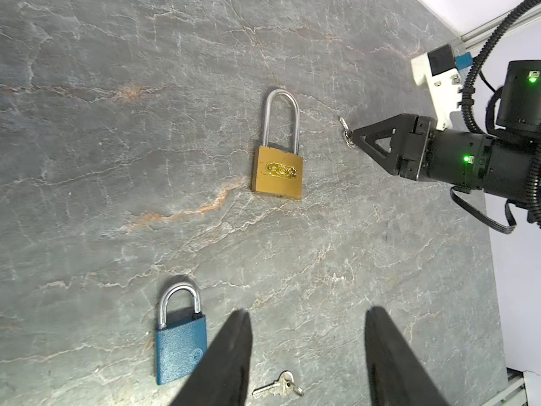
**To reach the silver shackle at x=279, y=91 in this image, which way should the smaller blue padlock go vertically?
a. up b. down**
a

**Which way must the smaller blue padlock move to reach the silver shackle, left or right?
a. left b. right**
b

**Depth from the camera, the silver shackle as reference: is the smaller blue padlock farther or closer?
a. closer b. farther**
a

